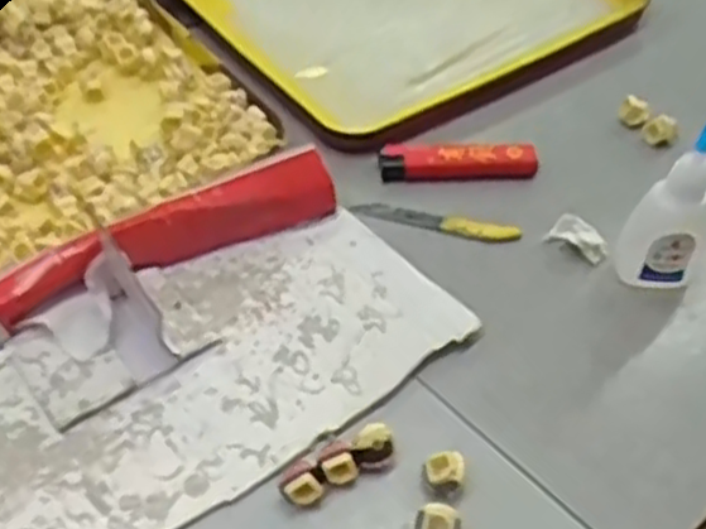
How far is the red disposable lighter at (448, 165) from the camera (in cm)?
46.7
